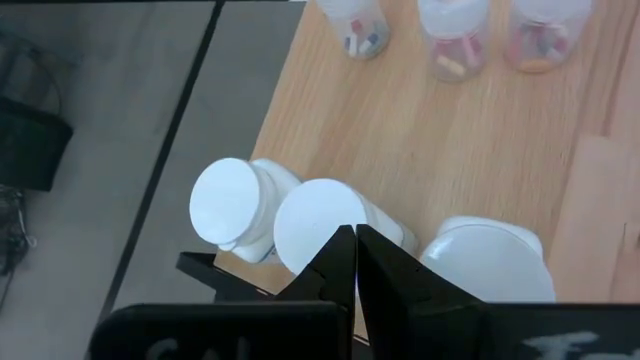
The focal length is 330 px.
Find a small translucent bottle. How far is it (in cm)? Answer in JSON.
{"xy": [452, 18], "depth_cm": 15.7}
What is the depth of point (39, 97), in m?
2.189
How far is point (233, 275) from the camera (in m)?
0.217
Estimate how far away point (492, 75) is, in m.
0.185
